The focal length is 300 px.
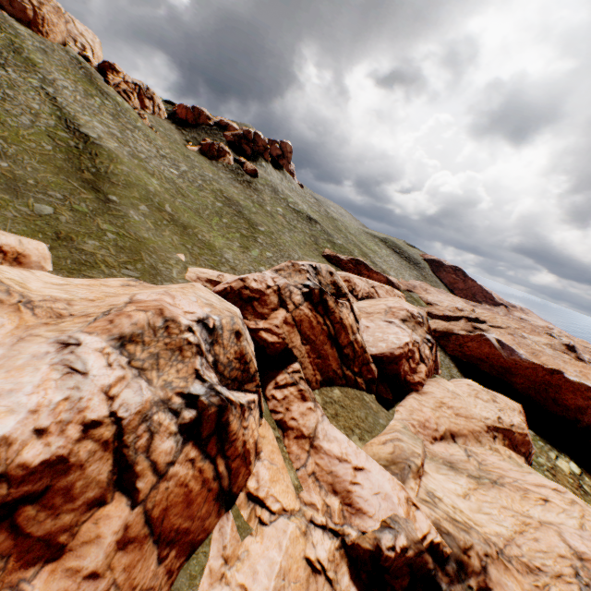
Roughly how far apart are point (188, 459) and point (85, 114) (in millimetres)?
42972

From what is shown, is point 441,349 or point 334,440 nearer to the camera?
point 334,440

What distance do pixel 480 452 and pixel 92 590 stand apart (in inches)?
1144

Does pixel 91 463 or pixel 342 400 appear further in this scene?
pixel 342 400

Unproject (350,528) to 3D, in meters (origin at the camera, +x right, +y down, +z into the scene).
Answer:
(2.82, 11.95, 15.15)

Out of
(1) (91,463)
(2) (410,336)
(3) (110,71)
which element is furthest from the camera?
(3) (110,71)

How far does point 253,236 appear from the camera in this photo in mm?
41438

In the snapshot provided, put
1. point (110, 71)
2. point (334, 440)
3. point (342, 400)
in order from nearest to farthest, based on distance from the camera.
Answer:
1. point (334, 440)
2. point (342, 400)
3. point (110, 71)

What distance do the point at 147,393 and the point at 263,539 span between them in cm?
900

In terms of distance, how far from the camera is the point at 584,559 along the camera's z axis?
1655 cm

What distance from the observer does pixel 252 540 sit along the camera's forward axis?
13422 mm

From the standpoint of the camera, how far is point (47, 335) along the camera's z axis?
11797 millimetres

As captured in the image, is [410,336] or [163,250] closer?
[163,250]

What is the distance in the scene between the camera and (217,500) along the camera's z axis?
42.7 ft

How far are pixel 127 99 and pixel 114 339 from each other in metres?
54.5

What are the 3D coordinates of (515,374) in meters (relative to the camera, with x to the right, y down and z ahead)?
(33.59, 12.04, 45.06)

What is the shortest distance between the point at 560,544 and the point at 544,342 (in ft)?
187

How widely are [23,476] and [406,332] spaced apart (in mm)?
31399

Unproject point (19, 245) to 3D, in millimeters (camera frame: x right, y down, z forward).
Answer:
(-16033, -2927, 17188)

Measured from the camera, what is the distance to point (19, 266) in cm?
1720

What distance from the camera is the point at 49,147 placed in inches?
1096

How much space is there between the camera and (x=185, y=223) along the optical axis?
108ft

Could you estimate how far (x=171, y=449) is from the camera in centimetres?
1059
